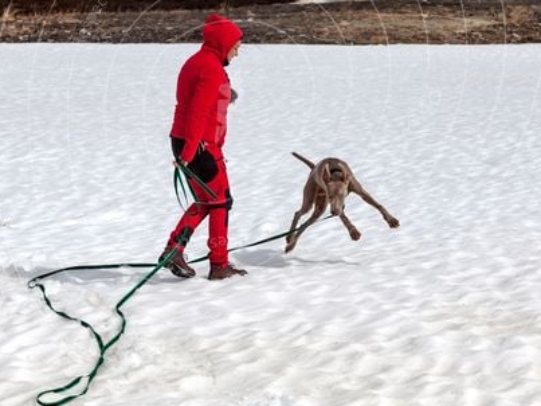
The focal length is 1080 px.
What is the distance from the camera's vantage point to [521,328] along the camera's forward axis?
30.4 ft

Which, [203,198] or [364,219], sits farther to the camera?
[364,219]

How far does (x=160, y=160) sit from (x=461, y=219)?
5784mm

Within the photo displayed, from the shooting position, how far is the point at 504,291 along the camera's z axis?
10.4 metres

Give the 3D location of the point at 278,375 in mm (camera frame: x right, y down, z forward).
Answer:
(59, 1305, 8295)

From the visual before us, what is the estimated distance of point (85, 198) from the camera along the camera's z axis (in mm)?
14953

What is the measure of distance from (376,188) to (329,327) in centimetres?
650

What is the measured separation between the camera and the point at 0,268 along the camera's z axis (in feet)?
37.6

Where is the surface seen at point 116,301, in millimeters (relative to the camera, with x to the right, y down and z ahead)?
(-1460, 932, 10243)

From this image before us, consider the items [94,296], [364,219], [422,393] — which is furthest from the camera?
[364,219]

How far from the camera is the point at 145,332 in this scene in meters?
9.33

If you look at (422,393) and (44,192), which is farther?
(44,192)

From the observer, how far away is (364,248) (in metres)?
12.5

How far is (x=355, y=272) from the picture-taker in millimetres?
11349

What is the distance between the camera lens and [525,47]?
3372cm

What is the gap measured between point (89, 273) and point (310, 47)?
23660 mm

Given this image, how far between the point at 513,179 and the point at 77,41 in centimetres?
2275

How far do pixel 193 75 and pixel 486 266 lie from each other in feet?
12.3

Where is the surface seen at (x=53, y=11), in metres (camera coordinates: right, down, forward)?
(-8.74, -7.68, 42.90)

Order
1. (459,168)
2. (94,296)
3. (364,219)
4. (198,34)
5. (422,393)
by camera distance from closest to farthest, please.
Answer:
(422,393)
(94,296)
(364,219)
(459,168)
(198,34)

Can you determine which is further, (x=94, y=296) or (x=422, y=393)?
(x=94, y=296)

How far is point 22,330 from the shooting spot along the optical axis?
950 cm

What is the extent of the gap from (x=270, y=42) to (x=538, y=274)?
25.3 metres
